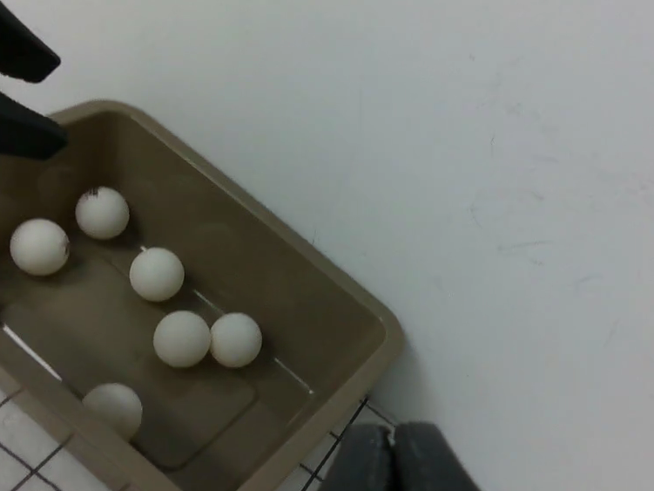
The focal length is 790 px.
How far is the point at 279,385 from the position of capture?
2.011ft

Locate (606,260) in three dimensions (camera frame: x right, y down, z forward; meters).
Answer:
(0.171, 0.009, 0.475)

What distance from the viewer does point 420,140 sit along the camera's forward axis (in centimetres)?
51.1

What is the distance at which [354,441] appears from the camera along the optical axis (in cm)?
10.7

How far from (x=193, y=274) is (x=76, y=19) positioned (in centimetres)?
21.5

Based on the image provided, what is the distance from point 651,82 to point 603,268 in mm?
117

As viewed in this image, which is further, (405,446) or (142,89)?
(142,89)

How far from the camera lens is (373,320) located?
572 mm

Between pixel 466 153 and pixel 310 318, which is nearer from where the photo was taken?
pixel 466 153

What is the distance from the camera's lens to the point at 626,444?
0.521 metres

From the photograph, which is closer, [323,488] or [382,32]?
[323,488]

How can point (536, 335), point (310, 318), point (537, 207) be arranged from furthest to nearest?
point (310, 318), point (536, 335), point (537, 207)

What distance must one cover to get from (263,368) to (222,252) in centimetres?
9.6

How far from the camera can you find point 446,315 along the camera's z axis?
0.558m

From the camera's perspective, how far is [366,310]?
0.572m

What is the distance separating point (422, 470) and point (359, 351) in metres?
0.483

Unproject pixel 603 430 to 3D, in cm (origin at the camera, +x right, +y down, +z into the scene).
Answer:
(18.8, 12.6, 52.6)

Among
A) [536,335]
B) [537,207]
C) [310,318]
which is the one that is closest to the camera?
[537,207]

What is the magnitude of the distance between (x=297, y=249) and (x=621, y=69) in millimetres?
260

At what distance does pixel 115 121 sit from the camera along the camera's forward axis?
62.1cm

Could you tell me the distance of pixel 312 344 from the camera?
60.7 cm

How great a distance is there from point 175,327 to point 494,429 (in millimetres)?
245

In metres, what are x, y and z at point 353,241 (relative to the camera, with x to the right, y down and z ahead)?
(0.019, -0.003, 0.576)
